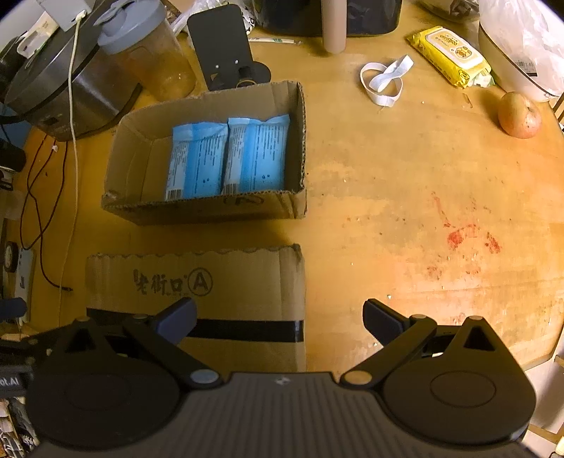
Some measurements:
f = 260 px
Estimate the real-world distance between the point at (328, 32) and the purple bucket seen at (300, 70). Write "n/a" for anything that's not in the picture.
n/a
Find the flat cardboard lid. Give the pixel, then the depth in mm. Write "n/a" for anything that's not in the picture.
(197, 285), 202 millimetres
